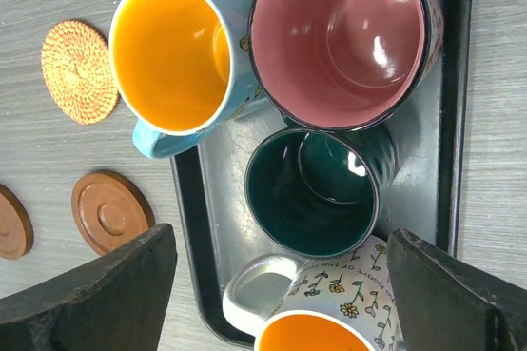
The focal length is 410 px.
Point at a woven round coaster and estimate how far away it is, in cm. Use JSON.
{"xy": [79, 80], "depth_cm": 40.4}
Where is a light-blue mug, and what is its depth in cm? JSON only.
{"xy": [185, 80], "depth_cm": 28.9}
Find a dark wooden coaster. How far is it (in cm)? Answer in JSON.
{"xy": [113, 215], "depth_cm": 45.1}
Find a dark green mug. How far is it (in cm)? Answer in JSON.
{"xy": [320, 174], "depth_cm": 33.6}
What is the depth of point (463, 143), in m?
0.291
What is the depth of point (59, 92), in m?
0.421
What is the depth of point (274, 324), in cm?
26.7
